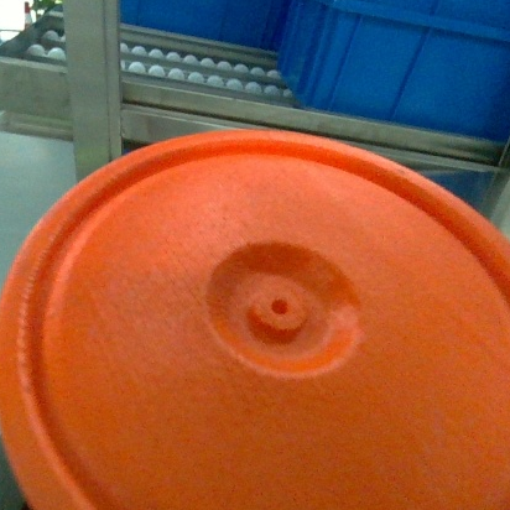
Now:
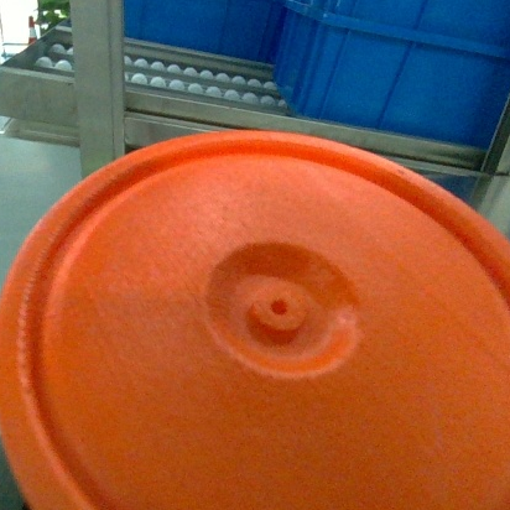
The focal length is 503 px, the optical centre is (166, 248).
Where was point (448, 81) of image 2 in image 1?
[465, 70]
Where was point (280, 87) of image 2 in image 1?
[285, 76]
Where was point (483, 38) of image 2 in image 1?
[504, 24]
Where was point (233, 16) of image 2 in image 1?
[235, 1]
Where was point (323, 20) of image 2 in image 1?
[333, 4]
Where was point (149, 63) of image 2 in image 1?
[147, 51]
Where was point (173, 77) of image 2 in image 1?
[173, 65]
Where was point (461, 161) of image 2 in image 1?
[477, 155]
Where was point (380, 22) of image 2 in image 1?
[394, 7]
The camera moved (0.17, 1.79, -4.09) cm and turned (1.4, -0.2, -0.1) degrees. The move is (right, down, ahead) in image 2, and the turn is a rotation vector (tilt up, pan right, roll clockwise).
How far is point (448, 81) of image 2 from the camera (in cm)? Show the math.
Same point in image 1: (465, 70)
Lens distortion: small
Without the rotation = (465, 70) rotated by (-1.4, 0.2, 0.1) degrees = (465, 84)
Disparity in x = 465 - 448 = 17 px
Pixels from centre = 465 - 166 = 299 px
Depth = (focal length * move right - pixels from centre * move ahead) / disparity = (503 * 0.17 - 299 * (-4.09)) / 17 = (85.51 - (-1222.91)) / 17 = 1308.42 / 17 = 77.0 cm
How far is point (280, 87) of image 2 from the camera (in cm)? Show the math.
Same point in image 1: (285, 76)
Lens distortion: small
Without the rotation = (285, 76) rotated by (-1.4, 0.2, 0.1) degrees = (286, 90)
Disparity in x = 286 - 280 = 6 px, too small to triangulate
Depth: about 98.7 cm
